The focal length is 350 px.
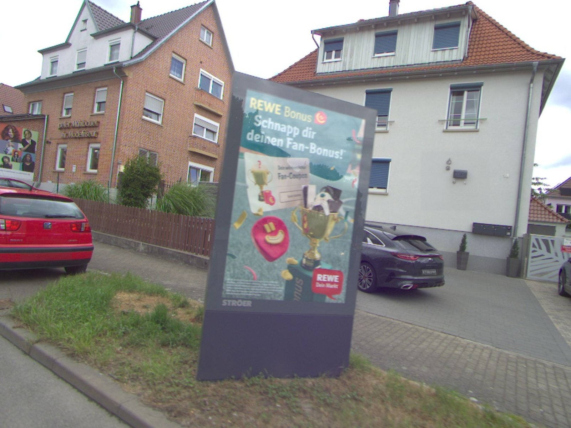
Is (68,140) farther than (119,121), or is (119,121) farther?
(68,140)

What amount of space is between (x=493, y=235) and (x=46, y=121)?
26492 millimetres

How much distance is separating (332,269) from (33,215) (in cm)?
615

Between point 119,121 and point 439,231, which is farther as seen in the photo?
point 119,121

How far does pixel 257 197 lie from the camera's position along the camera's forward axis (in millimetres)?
3055

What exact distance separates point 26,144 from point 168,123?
9.55m

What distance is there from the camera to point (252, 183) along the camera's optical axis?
3053 millimetres

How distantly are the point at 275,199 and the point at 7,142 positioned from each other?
1023 inches

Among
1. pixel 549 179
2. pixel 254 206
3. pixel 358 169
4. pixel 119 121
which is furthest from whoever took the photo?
pixel 549 179

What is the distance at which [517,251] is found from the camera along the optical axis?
11.4 m

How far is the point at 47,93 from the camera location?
2454cm

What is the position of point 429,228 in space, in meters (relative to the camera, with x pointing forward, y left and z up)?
(13.31, -5.60, -0.55)

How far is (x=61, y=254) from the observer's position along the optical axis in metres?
6.00

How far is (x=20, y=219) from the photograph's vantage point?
5.62 meters

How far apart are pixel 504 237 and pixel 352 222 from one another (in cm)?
1130

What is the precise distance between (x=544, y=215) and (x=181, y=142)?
75.3ft

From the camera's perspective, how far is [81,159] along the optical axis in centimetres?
2145

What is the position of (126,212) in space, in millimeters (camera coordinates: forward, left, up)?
(10284, 4470, 45)

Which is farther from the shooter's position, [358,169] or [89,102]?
[89,102]

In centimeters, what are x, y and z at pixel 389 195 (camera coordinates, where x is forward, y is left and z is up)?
(1420, -426, 72)

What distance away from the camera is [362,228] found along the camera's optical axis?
331 cm

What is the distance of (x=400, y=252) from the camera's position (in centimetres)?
698

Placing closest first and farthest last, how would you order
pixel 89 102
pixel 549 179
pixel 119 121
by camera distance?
pixel 119 121, pixel 89 102, pixel 549 179
